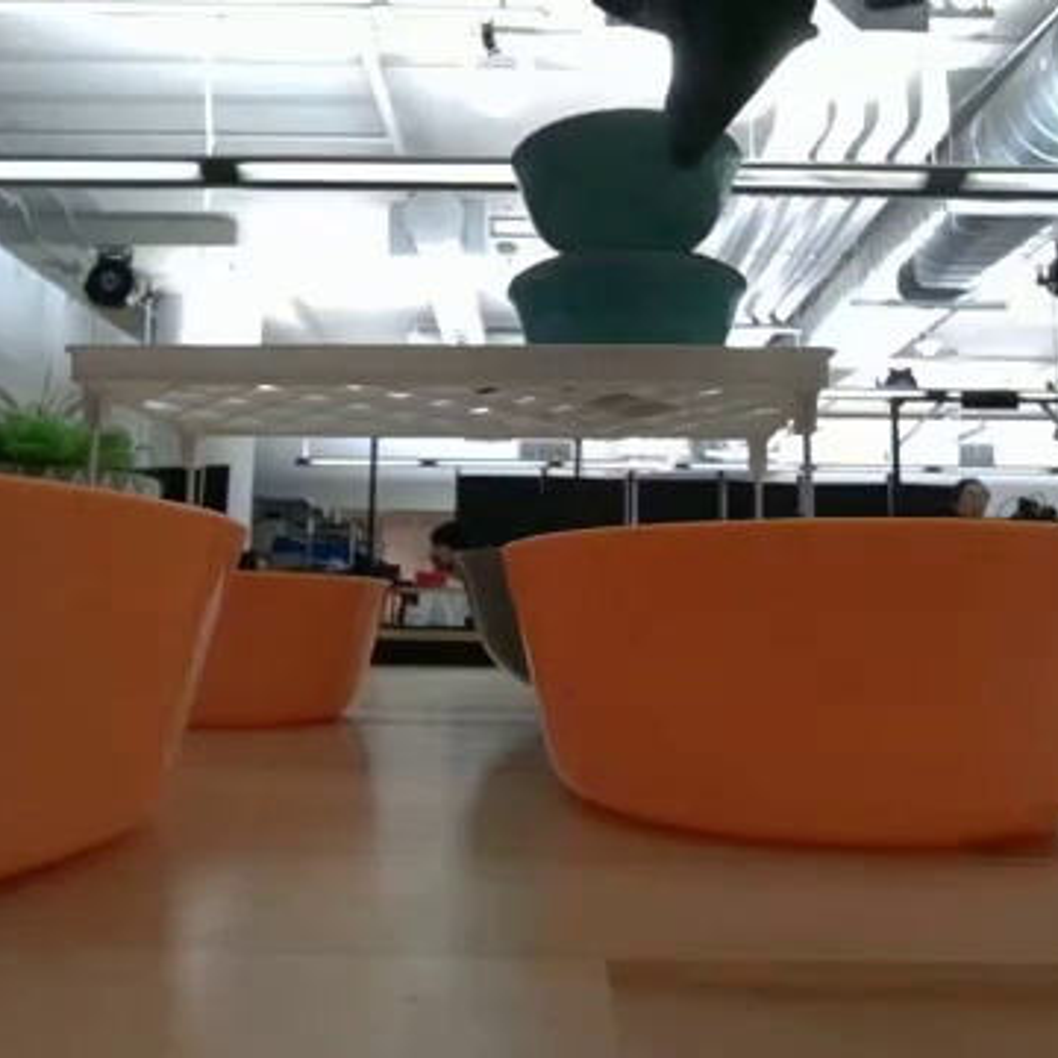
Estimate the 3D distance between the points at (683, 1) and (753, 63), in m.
0.043
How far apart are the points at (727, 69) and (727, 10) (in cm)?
2.5
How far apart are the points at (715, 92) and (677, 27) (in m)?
0.039
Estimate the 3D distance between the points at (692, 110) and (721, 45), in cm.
2.9
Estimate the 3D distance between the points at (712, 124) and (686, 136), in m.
0.014
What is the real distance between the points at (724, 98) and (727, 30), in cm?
2.8
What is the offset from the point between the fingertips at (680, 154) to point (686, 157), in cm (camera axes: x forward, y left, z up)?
-0.3, -0.2, -0.2
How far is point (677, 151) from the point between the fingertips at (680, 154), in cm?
0.6
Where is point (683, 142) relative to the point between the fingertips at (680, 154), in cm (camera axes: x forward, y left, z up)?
-0.7, 0.0, 0.3
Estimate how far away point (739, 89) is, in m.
0.441
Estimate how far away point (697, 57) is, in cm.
43.5
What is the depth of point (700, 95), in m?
0.437
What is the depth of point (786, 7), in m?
0.413
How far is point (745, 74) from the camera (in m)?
0.439
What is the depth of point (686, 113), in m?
0.442
